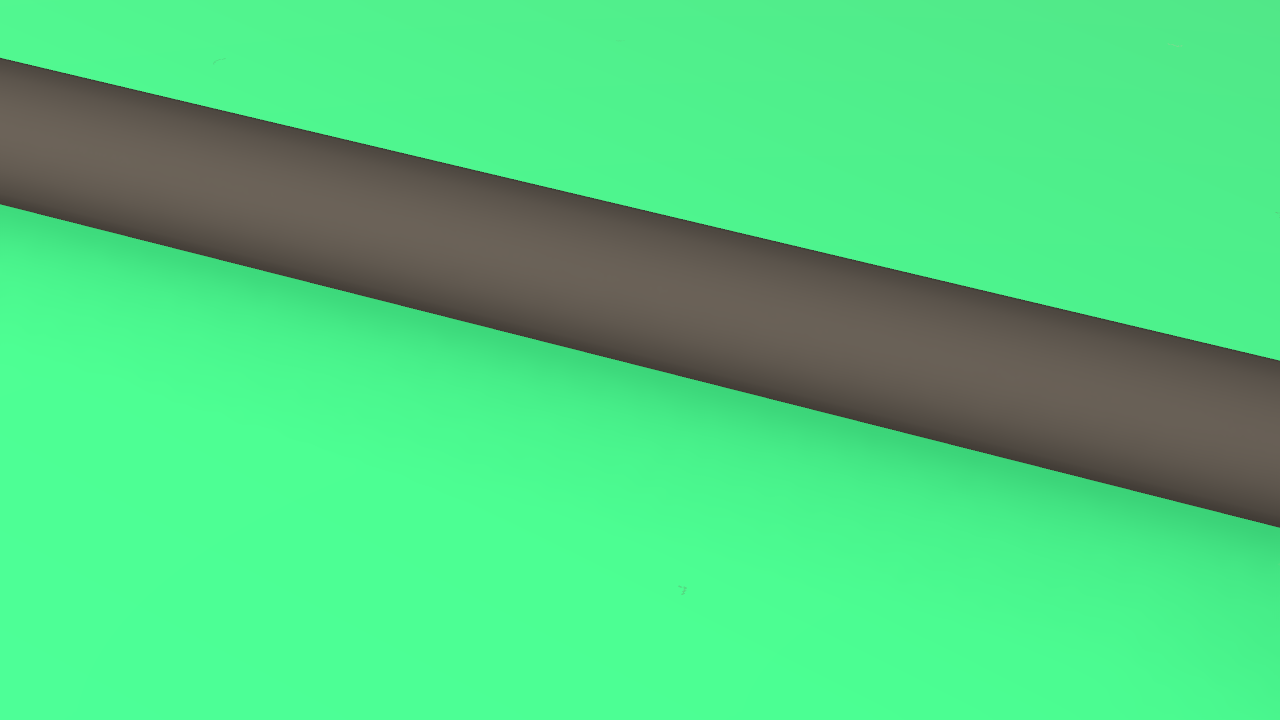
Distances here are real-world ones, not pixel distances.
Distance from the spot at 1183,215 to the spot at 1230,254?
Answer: 1.6 centimeters
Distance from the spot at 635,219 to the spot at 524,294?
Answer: 2.2 centimeters
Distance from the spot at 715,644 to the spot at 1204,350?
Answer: 9.1 centimeters
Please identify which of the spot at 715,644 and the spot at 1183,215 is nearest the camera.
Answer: The spot at 715,644
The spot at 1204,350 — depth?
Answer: 50.4 centimeters
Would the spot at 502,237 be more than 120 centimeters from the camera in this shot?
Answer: No
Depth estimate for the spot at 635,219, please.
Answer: 53.2 centimeters
